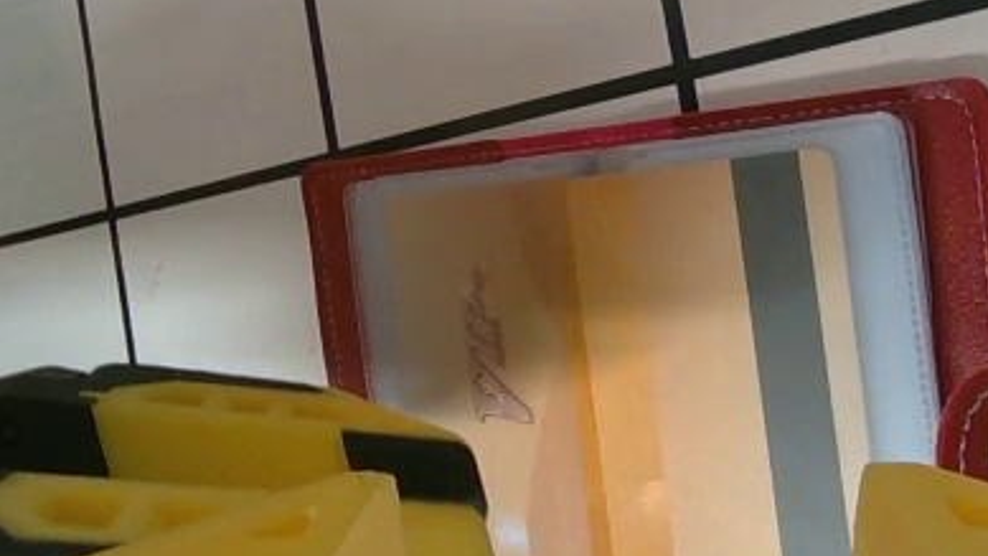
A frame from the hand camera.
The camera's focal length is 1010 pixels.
Is the card holder at (968, 196) right or left of the gripper's fingertips from this viewpoint?
Answer:
right
In the image, to move the tan-orange credit card at (671, 397) to the card holder at (968, 196), is the direction down or up?
Answer:
up
The tan-orange credit card at (671, 397) is where the card holder at (968, 196) has to end up. Which way does it move, left or right?
Answer:
left
